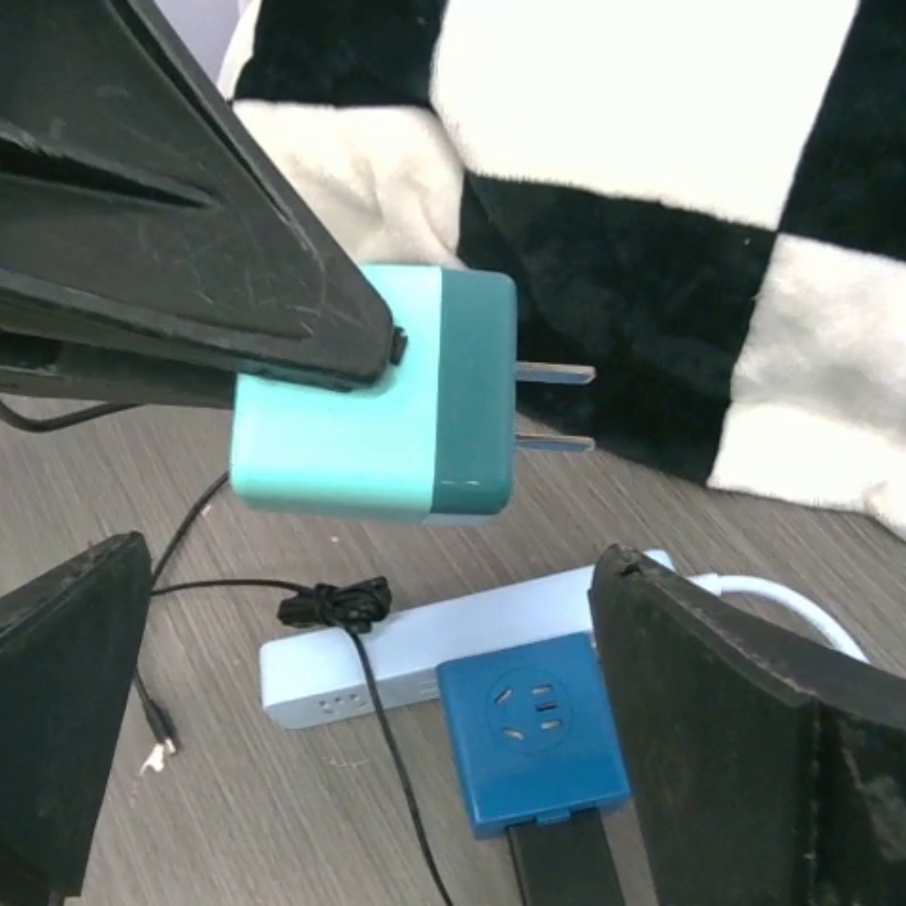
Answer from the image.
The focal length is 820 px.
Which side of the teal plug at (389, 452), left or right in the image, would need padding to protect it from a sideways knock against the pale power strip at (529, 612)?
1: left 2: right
2
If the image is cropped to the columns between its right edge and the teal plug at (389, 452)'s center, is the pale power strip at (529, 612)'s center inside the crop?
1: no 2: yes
2
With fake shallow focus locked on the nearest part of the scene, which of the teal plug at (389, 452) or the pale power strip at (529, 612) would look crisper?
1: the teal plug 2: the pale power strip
1
